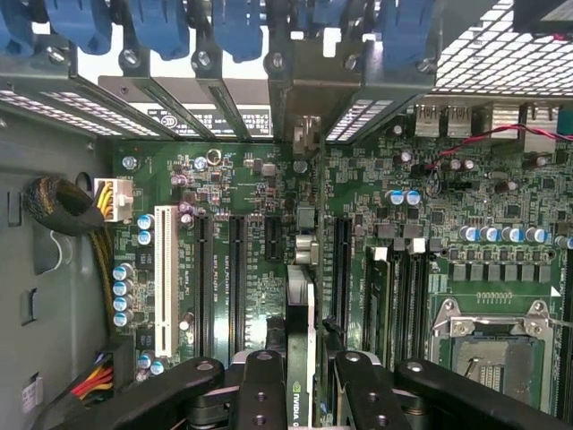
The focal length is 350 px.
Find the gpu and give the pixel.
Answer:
(301, 332)

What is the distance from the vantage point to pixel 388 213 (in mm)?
210

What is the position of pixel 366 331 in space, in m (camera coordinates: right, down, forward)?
(0.049, 0.068, 0.213)

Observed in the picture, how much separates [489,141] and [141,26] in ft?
0.589

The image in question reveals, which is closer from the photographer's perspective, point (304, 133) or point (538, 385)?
point (304, 133)

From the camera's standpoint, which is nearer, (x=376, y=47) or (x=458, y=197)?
(x=376, y=47)

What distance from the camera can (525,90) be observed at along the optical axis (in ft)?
0.537

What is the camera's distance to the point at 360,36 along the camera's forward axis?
0.094 meters

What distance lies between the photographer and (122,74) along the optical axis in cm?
10.2

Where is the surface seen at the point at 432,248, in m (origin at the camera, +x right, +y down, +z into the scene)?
(0.082, 0.016, 0.195)

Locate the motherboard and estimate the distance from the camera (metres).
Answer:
(466, 225), 0.211 metres

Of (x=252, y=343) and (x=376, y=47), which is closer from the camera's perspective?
(x=376, y=47)

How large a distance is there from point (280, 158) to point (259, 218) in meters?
0.038

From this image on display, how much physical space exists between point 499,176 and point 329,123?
12.4 cm

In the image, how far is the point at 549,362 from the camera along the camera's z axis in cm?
21.6

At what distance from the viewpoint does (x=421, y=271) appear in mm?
210

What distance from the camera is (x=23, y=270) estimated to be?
0.485ft

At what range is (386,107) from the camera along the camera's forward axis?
12.4cm

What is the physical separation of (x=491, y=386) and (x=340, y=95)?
0.208 m
